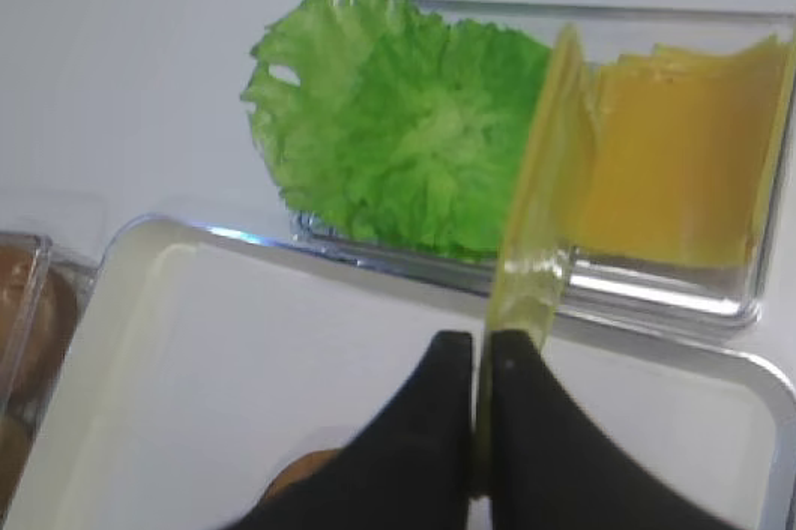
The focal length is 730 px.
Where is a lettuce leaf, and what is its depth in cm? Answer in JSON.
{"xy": [398, 137], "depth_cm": 33.3}
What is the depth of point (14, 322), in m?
0.402
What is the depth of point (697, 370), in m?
0.310
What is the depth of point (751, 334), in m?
0.309
